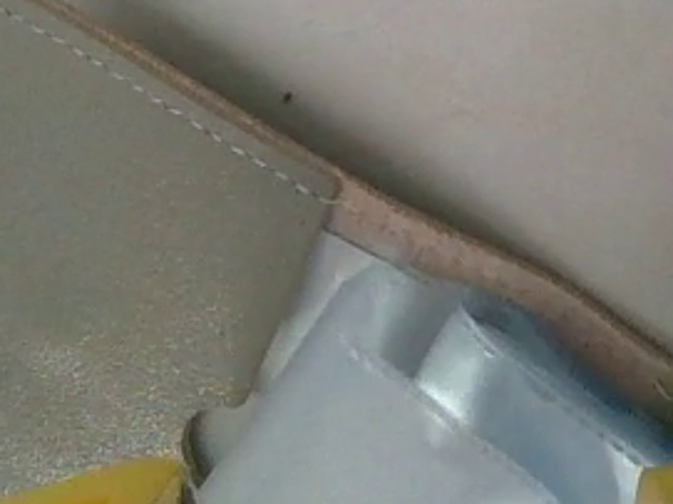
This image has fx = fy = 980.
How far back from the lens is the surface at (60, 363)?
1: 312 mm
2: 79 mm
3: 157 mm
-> 3
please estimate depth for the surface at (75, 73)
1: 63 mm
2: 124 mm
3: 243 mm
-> 2
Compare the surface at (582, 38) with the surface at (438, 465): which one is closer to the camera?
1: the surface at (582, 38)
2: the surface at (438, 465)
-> 1
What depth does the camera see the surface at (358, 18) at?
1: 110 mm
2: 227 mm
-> 1
